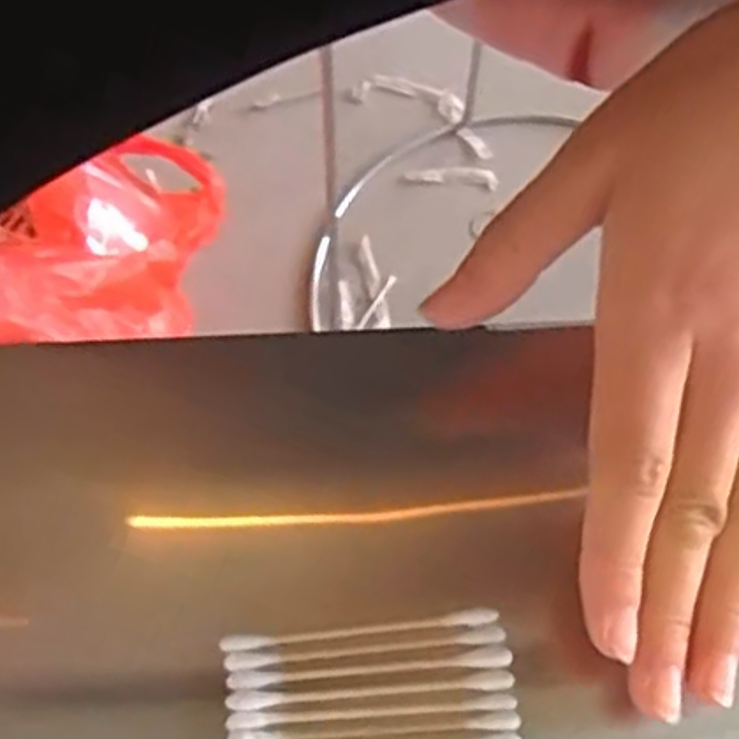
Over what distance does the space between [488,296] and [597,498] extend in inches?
2.29

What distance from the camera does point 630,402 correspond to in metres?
0.238

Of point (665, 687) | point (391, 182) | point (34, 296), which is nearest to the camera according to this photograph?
point (665, 687)

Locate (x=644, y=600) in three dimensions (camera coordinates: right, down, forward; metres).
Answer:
(0.066, 0.055, 0.240)

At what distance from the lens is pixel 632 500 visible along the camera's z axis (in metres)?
0.238

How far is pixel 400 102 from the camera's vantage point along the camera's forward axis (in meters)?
0.932

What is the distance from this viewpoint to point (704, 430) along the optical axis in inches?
9.50

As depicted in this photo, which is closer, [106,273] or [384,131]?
[106,273]

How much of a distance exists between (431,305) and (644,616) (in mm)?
95

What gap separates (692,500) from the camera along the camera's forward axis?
0.242 m

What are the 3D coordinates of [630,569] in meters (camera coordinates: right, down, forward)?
(0.062, 0.047, 0.239)

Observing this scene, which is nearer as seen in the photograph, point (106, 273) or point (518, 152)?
point (106, 273)

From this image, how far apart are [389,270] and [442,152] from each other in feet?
0.482

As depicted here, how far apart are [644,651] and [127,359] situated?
0.565ft

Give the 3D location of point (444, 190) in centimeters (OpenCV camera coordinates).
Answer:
(6.2, -14.5, 88.1)

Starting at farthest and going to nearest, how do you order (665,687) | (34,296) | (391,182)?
1. (391,182)
2. (34,296)
3. (665,687)

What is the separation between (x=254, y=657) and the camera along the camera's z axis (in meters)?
0.254

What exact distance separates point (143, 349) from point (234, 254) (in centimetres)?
51.7

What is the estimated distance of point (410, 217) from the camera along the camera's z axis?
86.7 centimetres

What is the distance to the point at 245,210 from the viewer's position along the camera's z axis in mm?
830

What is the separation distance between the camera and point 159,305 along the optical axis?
659mm

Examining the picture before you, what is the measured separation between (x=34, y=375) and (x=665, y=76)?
0.630 ft

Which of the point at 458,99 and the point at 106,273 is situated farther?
the point at 458,99
